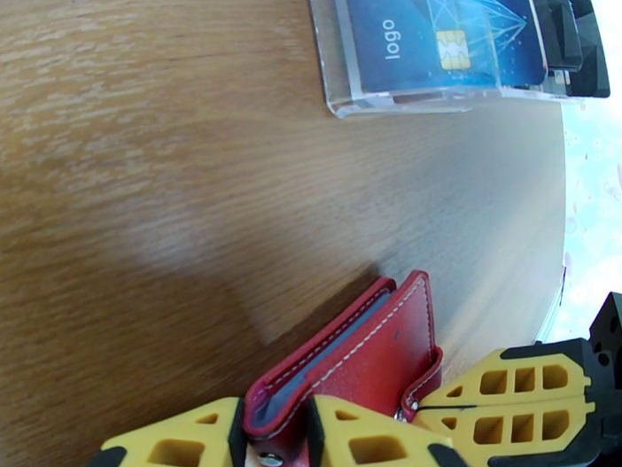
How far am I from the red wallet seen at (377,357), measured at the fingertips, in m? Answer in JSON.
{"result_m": 0.03}
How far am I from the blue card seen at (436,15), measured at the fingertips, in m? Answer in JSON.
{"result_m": 0.11}
